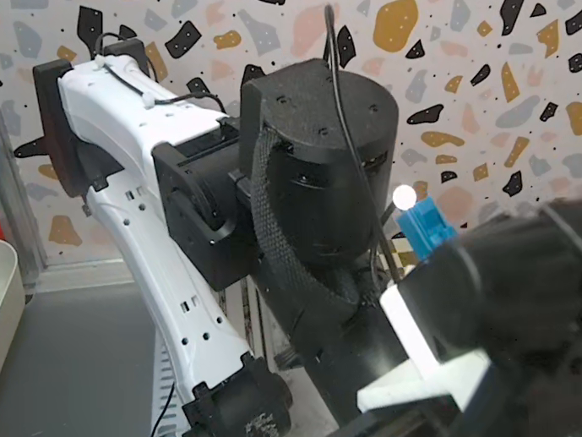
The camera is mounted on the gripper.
[request] Kindly provide the distance between the surface at (138, 245) and the surface at (459, 23). Report lengths in cm. Just the number.
[reply] 45.5
[request] Need to know the nearer one: the surface at (171, 208) or the surface at (459, 23).
[reply] surface at (171, 208)
[request] Let me know the depth of the surface at (138, 245). Report lengths in cm. Just the number.
[reply] 49.8
[request] Which of the surface at (101, 194) and the surface at (70, 354) is at the greater distance from the camera?
[reply] surface at (70, 354)
[request] what depth is the surface at (33, 278) at
Report lengths in cm. Just the number.
[reply] 75.1
[request] What's the depth of the surface at (13, 169) in this frame in cm? Just the number.
[reply] 68.6
